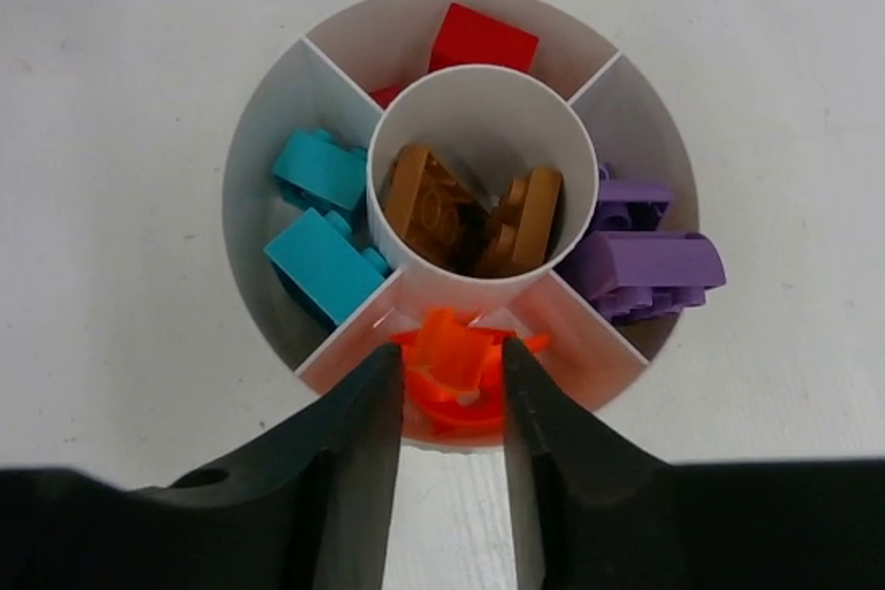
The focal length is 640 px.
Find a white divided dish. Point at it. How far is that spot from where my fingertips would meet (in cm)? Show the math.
Where the fingertips would meet: pixel (452, 355), depth ≈ 14.9 cm
White divided dish: pixel (494, 122), depth ≈ 19.3 cm
Forward = object depth - fingertip depth = 19.3 - 14.9 = 4.4 cm
Right of the fingertips ≈ 1.1 cm
Down from the fingertips ≈ -6.5 cm
Total distance = √(forward² + right² + down²) = √(4.4² + 1.1² + (-6.5)²) = 7.9 cm
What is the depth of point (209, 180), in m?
0.275
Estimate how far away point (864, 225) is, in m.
0.320
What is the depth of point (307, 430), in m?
0.092
